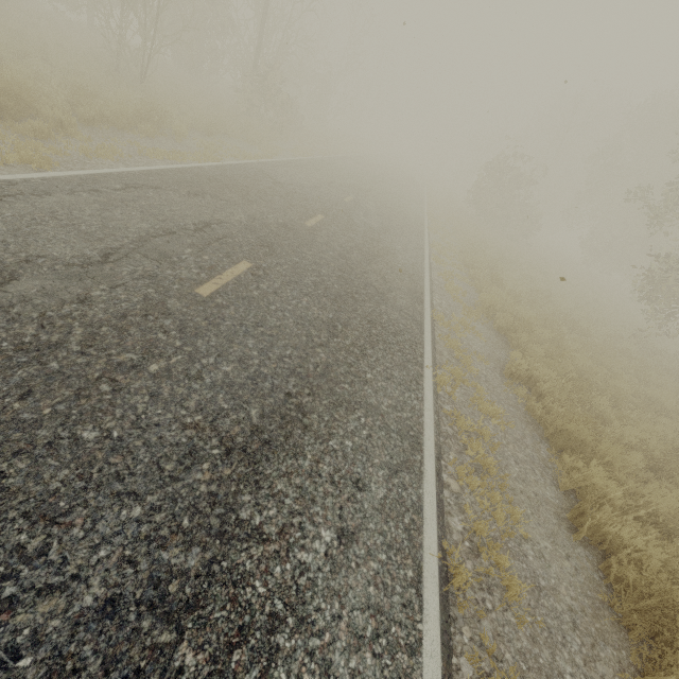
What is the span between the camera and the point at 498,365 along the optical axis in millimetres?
7648

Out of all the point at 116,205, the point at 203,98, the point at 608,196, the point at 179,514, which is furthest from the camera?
the point at 608,196

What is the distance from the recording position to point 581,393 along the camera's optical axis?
23.8 feet

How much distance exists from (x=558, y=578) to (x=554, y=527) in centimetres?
72

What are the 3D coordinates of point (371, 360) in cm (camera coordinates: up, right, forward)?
(-32, 50, 526)

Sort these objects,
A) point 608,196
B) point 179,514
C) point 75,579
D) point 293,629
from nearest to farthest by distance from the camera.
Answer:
1. point 75,579
2. point 293,629
3. point 179,514
4. point 608,196

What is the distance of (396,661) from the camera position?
2418 mm

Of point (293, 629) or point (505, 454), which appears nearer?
point (293, 629)

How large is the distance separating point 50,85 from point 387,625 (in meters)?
14.9

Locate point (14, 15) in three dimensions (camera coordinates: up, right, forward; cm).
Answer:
(1435, -1440, 1503)

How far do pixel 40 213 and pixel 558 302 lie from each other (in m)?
17.4

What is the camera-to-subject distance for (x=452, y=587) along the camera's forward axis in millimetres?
3156

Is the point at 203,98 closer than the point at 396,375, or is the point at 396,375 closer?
the point at 396,375

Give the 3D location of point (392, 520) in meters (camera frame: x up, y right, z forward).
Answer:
(-1.74, 0.51, 3.27)

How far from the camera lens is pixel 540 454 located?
5.55 m

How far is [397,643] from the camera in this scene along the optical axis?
2.51 meters

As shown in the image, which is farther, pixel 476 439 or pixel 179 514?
pixel 476 439

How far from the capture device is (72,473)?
2.41 metres

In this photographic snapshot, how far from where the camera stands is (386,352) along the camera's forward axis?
5.64 m

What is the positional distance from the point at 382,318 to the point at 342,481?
12.3 feet

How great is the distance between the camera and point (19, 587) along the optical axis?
6.19 feet
